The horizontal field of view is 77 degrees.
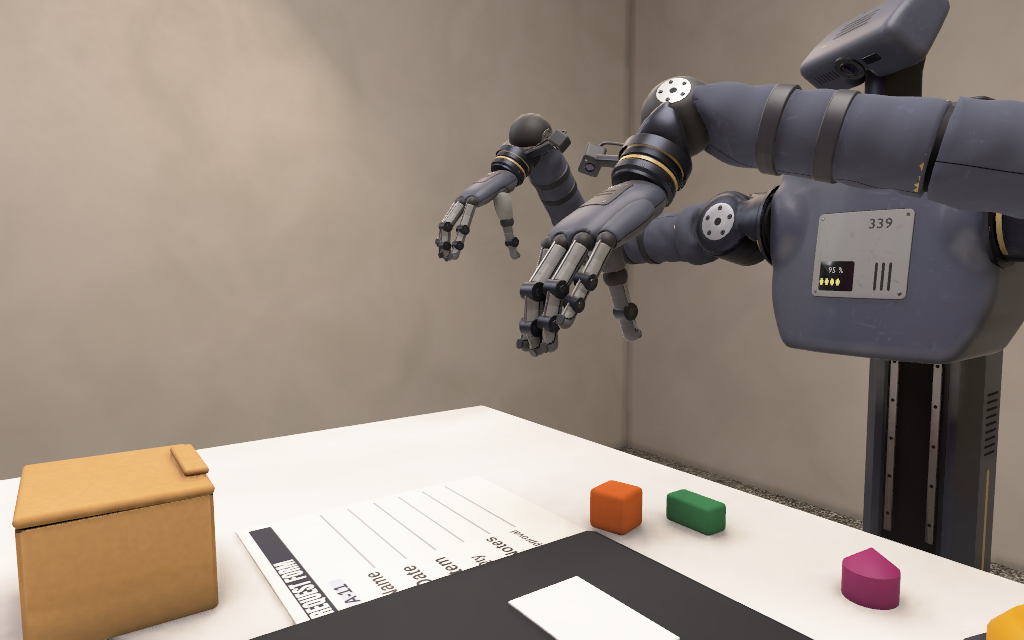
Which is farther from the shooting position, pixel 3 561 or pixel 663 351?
pixel 663 351

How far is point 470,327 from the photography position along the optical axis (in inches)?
114.32

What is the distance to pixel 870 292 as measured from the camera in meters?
0.829

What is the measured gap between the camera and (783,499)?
8.911 feet

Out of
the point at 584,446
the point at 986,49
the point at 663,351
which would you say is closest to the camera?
the point at 584,446

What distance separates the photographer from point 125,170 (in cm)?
210.5

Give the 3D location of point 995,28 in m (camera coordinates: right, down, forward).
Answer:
(1.541, -0.929, 2.052)

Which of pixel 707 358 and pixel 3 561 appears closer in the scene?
pixel 3 561

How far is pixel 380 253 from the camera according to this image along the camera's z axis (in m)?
2.632

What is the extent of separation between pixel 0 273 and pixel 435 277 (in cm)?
147.7

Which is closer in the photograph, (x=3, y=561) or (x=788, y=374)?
(x=3, y=561)

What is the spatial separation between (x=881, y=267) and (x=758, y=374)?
2121 mm

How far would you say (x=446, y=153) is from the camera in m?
2.774

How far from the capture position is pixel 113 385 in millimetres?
2127

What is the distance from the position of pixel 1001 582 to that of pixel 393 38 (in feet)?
8.623

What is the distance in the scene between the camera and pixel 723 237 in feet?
3.328

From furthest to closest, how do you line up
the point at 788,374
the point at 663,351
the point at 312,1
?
the point at 663,351
the point at 788,374
the point at 312,1

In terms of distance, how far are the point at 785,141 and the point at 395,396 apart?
7.734ft

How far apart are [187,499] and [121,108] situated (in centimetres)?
207.8

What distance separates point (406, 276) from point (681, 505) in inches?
86.10

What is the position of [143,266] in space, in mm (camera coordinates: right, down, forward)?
(-1232, -179, 2153)

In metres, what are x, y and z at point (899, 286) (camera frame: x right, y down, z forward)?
(0.484, -0.042, 0.805)

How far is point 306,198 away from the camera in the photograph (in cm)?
244.6
